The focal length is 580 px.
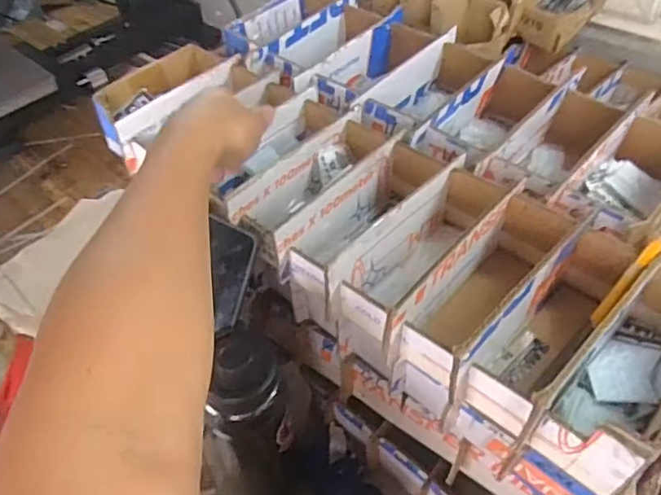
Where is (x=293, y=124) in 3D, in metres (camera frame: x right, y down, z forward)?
(-0.040, -0.132, 0.619)

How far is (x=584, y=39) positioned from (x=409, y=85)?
305mm

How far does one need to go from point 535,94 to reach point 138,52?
42.79 inches

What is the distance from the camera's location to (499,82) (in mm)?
651

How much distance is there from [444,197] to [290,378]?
0.259 metres

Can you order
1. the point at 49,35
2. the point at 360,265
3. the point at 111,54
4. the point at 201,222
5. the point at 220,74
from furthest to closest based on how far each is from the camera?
the point at 49,35, the point at 111,54, the point at 220,74, the point at 360,265, the point at 201,222

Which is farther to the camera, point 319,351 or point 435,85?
point 435,85

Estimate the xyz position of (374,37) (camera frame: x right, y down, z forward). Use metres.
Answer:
(0.053, -0.254, 0.704)

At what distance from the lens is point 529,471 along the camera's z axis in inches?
18.41

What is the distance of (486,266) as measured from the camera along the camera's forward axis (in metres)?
0.541

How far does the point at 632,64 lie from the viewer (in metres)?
0.775

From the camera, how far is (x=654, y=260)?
1.422ft

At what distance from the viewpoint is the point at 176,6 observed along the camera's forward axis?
141.4cm

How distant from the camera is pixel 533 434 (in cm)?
40.4

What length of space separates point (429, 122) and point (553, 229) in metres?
0.163

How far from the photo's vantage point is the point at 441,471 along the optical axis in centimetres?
58.0

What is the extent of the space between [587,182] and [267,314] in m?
0.352

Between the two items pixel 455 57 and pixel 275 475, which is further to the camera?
pixel 455 57

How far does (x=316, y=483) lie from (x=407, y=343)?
26.0 cm

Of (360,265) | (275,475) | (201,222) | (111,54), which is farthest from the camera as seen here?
(111,54)

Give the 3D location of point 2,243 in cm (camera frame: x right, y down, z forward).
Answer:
(-58.6, -0.8, 100.2)

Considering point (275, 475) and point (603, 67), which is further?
point (603, 67)

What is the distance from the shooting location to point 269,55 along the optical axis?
680mm
